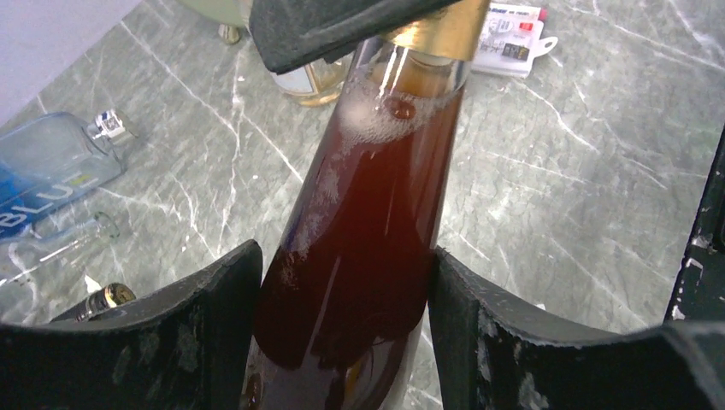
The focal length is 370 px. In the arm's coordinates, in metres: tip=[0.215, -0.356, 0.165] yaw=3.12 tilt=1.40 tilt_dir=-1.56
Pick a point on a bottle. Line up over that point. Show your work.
Bottle: pixel (343, 292)
Going straight down, the gripper lands at: (346, 250)
Offset right in the image ≈ 0.005 m
Offset up in the image ≈ -0.024 m
Image right, in the arm's axes = (cos(yaw), sin(yaw)) = (cos(3.12), sin(3.12)) = (-1.000, 0.022)
Image up, in the arm's axes = (-sin(yaw), cos(yaw)) = (-0.022, -1.000)
Move = offset right * image right + offset up * image up = 0.005 * (-1.000, 0.022) + (-0.024) * (-0.022, -1.000) = (-0.004, 0.024) m
New position = tip + move = (0.215, -0.356) + (-0.004, 0.024) = (0.211, -0.332) m
Distance to move = sqrt((-0.004)^2 + 0.024^2) = 0.024 m
Lined up before the move (within 0.02 m)? 0.024 >= 0.02, so no
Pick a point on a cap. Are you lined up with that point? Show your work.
Cap: pixel (114, 124)
Going straight down, the gripper lands at: (346, 250)
Offset right in the image ≈ -0.248 m
Offset up in the image ≈ 0.179 m
Image right, in the arm's axes = (cos(yaw), sin(yaw)) = (cos(3.12), sin(3.12)) = (-1.000, 0.022)
Image up, in the arm's axes = (-sin(yaw), cos(yaw)) = (-0.022, -1.000)
Move = offset right * image right + offset up * image up = -0.248 * (-1.000, 0.022) + 0.179 * (-0.022, -1.000) = (0.244, -0.184) m
New position = tip + move = (0.215, -0.356) + (0.244, -0.184) = (0.459, -0.540) m
Distance to move = sqrt(0.244^2 + (-0.184)^2) = 0.306 m
Lined up (within 0.02 m)? 0.306 >= 0.02, so no
